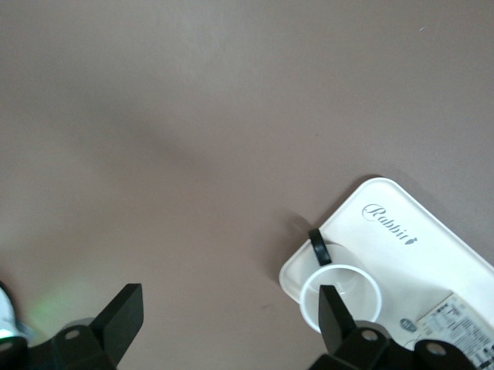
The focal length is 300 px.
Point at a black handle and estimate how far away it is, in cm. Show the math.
Pixel: (321, 252)
Endpoints: (312, 229), (326, 264)
Apparent size = √((326 - 312)² + (264 - 229)²) = 38 px
Real size ≈ 4.7 cm
Distance from the camera = focal length × real size / apparent size = 300 × 4.7 / 38 = 37.1 cm
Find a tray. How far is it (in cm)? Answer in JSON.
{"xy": [419, 262], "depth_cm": 42.3}
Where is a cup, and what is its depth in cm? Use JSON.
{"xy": [343, 279], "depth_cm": 43.5}
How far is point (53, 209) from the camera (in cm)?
47.2
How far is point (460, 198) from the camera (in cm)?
40.4
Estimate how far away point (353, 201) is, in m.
0.418
